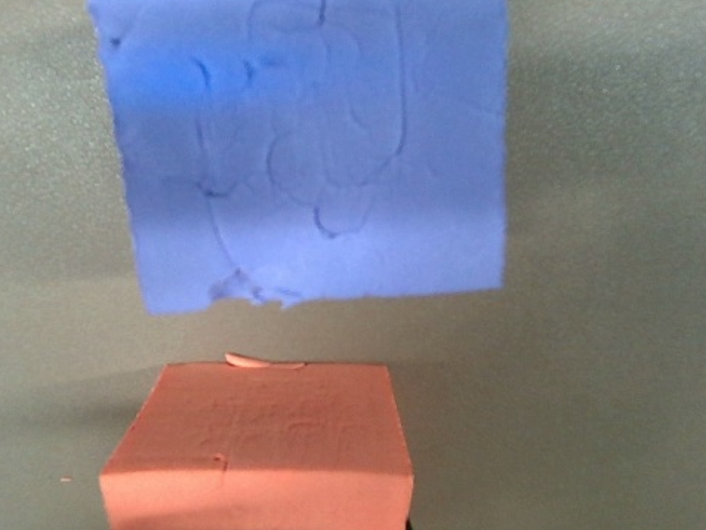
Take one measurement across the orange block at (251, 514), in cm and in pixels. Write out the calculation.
Actual size: about 6.0 cm
Endpoints: (108, 514), (406, 514)
Apparent size = 406 - 108 = 298 px
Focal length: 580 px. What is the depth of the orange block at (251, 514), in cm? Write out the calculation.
Distance = focal length * actual size / apparent size = 580 * 6.0 / 298 = 11.7 cm
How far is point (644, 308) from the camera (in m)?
0.159
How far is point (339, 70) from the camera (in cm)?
8.5
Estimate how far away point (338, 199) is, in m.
0.092
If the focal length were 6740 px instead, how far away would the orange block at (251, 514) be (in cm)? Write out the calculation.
Distance = focal length * actual size / apparent size = 6740 * 6.0 / 298 = 135.7 cm
